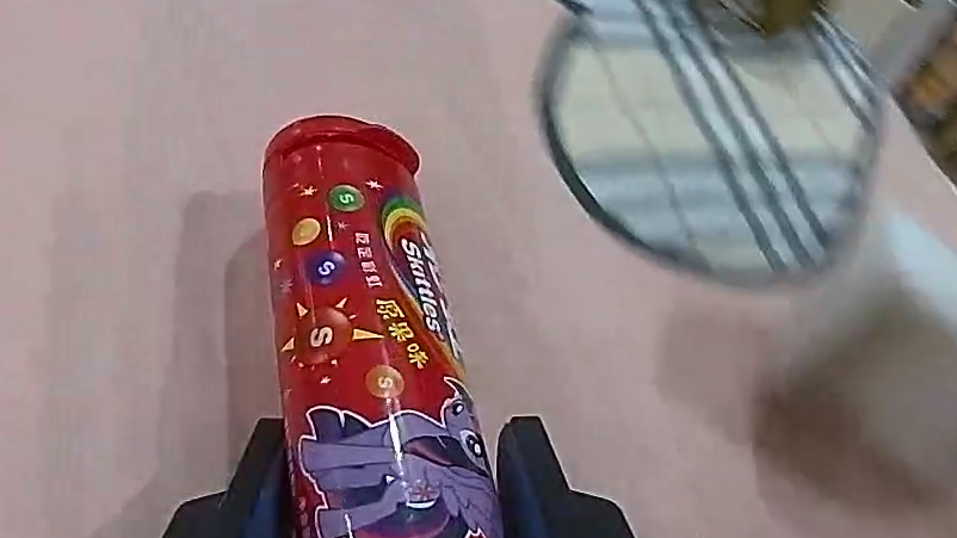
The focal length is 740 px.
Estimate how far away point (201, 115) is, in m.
0.169
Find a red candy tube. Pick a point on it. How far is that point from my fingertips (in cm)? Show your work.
Where the fingertips would meet: pixel (390, 445), depth ≈ 13.1 cm
Red candy tube: pixel (397, 509), depth ≈ 9.1 cm
Forward = object depth − fingertip depth = 9.1 − 13.1 = -4.0 cm
Right of the fingertips ≈ 0.1 cm
Down from the fingertips ≈ -0.2 cm
Distance = √(forward² + right² + down²) = √((-4.0)² + 0.1² + (-0.2)²) = 4.0 cm
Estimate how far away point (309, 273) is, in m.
0.118
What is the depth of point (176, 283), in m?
0.144
